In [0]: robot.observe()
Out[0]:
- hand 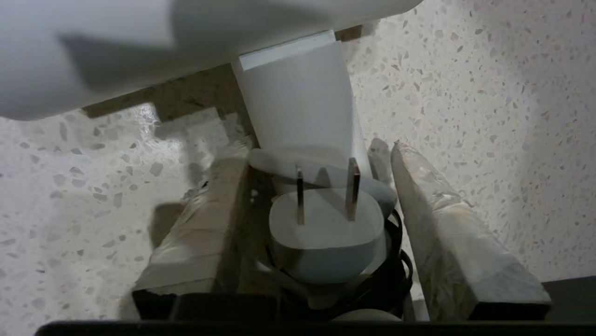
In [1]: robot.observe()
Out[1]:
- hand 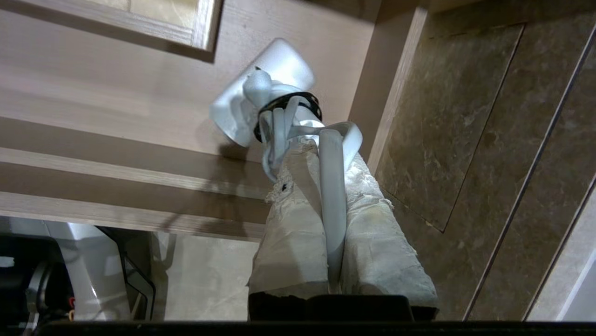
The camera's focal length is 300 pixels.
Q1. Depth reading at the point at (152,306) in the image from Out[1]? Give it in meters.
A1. About 0.63 m

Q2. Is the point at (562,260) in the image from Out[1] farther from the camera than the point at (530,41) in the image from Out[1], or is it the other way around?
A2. The point at (530,41) in the image from Out[1]

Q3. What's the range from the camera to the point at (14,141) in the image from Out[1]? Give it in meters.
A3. About 0.38 m

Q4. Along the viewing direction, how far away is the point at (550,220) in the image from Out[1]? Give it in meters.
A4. About 0.31 m

